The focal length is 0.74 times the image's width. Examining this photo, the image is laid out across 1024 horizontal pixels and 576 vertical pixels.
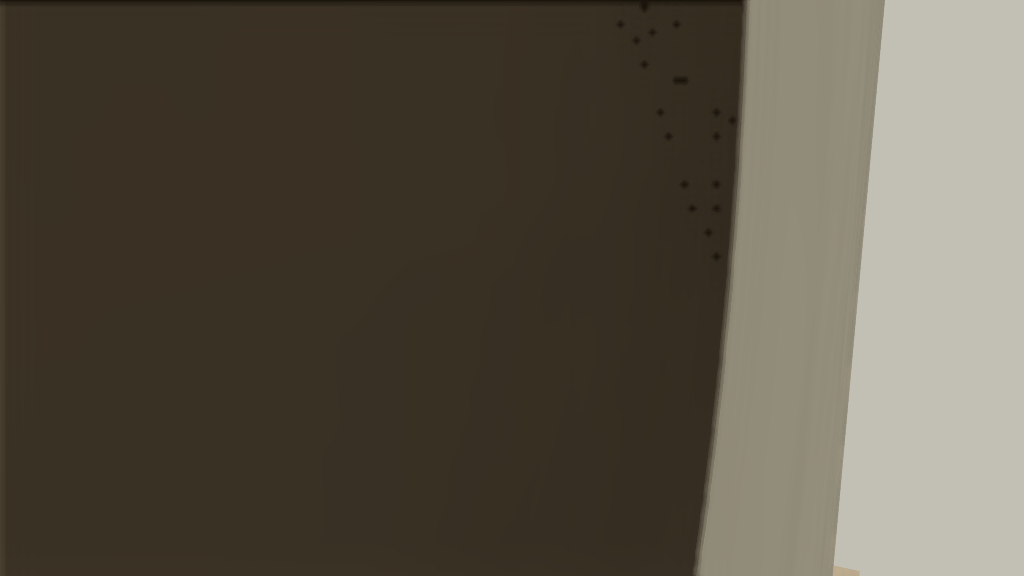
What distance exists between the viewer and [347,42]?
0.10 metres

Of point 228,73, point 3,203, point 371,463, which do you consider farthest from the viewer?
point 371,463

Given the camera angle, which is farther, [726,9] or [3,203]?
[726,9]

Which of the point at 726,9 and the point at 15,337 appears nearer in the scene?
the point at 15,337

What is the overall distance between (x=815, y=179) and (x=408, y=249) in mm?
79

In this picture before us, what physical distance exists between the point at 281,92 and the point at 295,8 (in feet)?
0.03

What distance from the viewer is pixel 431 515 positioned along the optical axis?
130mm

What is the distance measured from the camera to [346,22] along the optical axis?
9.9cm

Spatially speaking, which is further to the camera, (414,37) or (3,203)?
(414,37)

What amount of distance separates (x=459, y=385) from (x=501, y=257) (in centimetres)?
2.7

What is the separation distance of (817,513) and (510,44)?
95 millimetres

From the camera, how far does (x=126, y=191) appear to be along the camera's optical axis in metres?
0.07

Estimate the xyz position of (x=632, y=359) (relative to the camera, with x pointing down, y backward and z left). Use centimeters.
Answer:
(2.2, -24.0, -3.8)

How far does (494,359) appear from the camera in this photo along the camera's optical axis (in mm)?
148

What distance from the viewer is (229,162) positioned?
83 millimetres

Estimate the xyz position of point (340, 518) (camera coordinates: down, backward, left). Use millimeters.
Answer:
(32, -107, 24)

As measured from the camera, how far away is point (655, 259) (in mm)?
256

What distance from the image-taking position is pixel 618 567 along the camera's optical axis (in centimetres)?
24.6

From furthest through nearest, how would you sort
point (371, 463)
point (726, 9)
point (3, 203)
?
1. point (726, 9)
2. point (371, 463)
3. point (3, 203)

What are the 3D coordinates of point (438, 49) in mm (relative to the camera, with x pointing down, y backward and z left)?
(-37, -120, 11)

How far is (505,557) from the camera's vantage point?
0.16 m

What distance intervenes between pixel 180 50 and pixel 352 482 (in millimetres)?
61

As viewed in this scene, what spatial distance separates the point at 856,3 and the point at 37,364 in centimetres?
8.8
